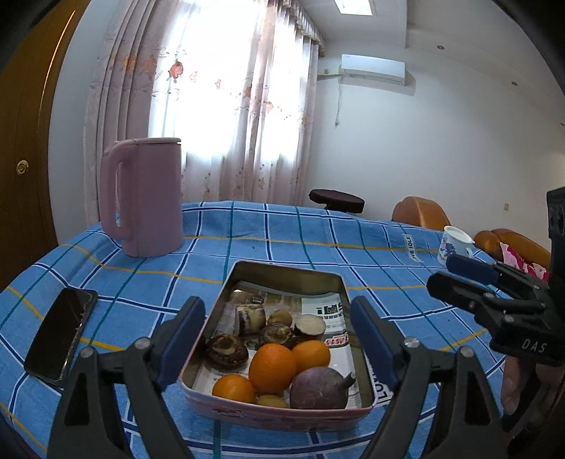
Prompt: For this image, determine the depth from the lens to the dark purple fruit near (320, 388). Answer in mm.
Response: 118 mm

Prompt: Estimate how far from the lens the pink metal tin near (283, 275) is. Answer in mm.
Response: 297 mm

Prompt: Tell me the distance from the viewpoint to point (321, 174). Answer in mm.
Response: 2618 mm

